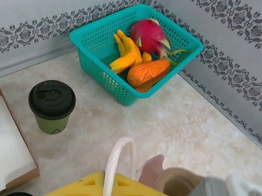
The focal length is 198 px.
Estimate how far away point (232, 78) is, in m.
0.626
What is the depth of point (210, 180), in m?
0.099
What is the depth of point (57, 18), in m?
0.549
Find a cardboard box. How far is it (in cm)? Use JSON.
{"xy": [18, 135], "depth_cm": 40.6}
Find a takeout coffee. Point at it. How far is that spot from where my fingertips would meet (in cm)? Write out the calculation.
Where the fingertips would meet: at (106, 183), depth ≈ 9.4 cm
Takeout coffee: at (51, 105), depth ≈ 35.8 cm
Ahead = object depth − fingertip depth = 35.8 − 9.4 = 26.4 cm
Right of the fingertips ≈ -9.7 cm
Down from the fingertips ≈ -4.4 cm
Total distance = √(ahead² + right² + down²) = √(26.4² + (-9.7)² + (-4.4)²) = 28.5 cm
